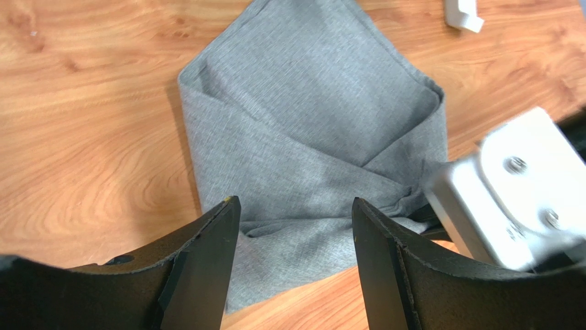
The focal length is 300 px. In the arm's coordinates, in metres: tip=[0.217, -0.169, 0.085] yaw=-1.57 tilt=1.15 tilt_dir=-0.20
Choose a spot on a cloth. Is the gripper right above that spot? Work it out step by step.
Cloth: at (314, 113)
Going straight down, the gripper lands at: (255, 215)
Gap right in the picture: about 0.048 m
Gap up in the picture: about 0.087 m
Picture right, in the arm's axes = (cos(yaw), sin(yaw)) = (cos(-1.57), sin(-1.57)) = (0.001, -1.000)
Picture up, in the arm's axes = (-sin(yaw), cos(yaw)) = (1.000, 0.001)
Move = gap right * picture right + gap up * picture up = 0.048 * (0.001, -1.000) + 0.087 * (1.000, 0.001) = (0.087, -0.048) m
Goal = tip + move = (0.217, -0.169) + (0.087, -0.048) = (0.304, -0.217) m
Distance to move = sqrt(0.087^2 + (-0.048)^2) = 0.099 m
Lined up (within 0.02 m)? 0.099 >= 0.02, so no
